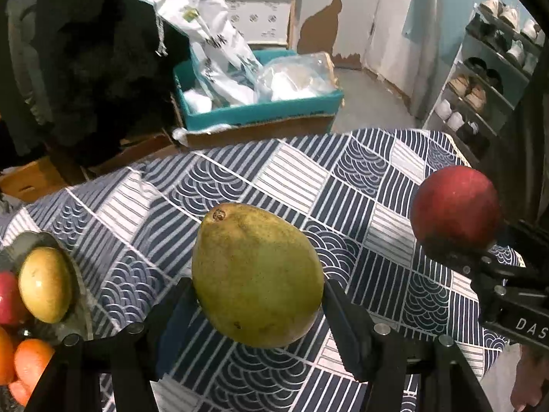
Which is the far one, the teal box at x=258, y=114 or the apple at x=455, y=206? The teal box.
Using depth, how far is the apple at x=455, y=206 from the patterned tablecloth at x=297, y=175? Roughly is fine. 0.20 m.
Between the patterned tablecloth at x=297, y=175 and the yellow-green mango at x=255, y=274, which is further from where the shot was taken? The patterned tablecloth.
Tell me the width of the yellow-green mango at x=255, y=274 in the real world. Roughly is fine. 0.06 m.
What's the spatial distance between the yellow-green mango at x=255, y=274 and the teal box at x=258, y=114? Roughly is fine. 0.40 m.
